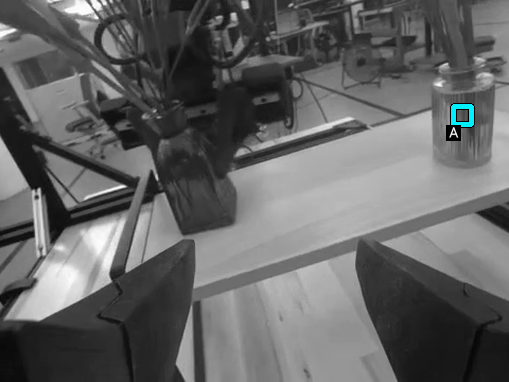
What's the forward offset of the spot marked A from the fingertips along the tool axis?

18.5 cm.

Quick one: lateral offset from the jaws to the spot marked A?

16.6 cm to the right.

